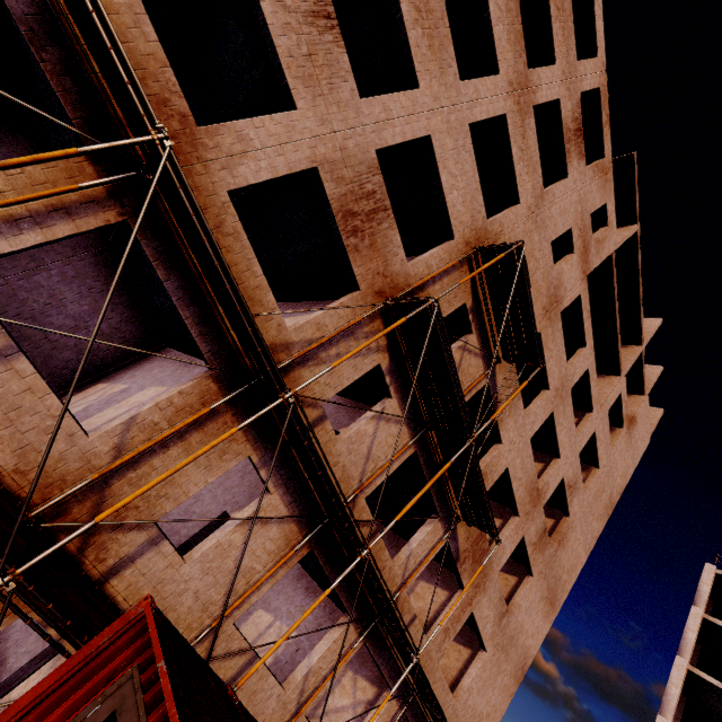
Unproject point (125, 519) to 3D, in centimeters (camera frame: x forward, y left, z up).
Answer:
(636, 414, -279)

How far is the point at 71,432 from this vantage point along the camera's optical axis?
5.77 meters

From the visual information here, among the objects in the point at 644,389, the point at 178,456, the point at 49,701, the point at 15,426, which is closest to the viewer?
the point at 49,701

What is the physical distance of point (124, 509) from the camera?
249 inches

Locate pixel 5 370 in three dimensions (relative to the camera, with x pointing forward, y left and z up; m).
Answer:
(5.22, 5.15, -0.14)

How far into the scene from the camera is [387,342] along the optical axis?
9.73 m

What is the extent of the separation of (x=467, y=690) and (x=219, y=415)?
615 inches

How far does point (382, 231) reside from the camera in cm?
923

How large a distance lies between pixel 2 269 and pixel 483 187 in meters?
16.3

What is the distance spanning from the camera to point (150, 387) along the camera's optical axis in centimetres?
912

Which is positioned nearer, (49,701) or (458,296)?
(49,701)

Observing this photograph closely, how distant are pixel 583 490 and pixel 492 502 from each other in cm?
693

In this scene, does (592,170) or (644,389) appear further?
(644,389)

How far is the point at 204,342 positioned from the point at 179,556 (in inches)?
165

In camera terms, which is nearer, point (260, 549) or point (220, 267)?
point (220, 267)

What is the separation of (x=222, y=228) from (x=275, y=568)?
7.26 m

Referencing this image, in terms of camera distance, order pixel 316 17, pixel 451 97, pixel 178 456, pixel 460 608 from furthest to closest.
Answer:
1. pixel 460 608
2. pixel 451 97
3. pixel 316 17
4. pixel 178 456

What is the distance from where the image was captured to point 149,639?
433cm

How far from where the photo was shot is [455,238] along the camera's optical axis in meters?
11.0

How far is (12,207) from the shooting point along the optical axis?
5094 mm

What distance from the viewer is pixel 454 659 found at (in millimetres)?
15539

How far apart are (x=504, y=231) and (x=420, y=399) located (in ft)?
22.5

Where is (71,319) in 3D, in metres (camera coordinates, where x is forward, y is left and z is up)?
(11.84, 9.49, 1.35)
